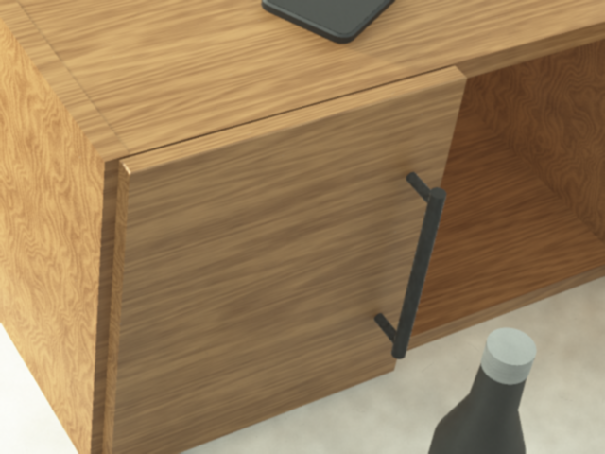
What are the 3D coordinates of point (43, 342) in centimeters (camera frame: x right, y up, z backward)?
(-18.5, -8.3, -109.7)

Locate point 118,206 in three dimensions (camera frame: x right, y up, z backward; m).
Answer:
(-0.110, 0.012, -0.918)

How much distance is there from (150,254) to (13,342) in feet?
0.86

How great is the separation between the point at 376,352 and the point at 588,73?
0.30m

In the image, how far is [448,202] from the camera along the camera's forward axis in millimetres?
1325

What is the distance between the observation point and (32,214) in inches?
40.80

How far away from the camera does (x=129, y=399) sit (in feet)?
3.38

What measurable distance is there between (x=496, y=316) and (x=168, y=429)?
314mm

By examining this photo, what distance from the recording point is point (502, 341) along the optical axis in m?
0.91

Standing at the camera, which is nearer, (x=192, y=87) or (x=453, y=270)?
(x=192, y=87)

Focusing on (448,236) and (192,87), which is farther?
(448,236)

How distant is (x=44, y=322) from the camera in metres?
1.08

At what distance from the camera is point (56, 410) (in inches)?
44.00

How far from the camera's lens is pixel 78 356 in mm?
1035

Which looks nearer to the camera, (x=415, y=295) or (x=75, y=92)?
(x=75, y=92)

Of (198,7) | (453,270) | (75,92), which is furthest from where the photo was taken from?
(453,270)

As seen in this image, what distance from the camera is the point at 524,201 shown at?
133.8 centimetres

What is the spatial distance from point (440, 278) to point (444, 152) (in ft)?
0.77

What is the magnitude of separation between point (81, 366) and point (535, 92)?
1.665 ft

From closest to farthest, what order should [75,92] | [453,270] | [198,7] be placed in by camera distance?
[75,92]
[198,7]
[453,270]

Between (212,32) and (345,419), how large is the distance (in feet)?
1.07

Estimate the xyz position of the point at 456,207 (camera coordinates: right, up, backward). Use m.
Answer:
(0.132, 0.017, -1.322)

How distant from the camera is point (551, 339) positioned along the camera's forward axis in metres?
1.24
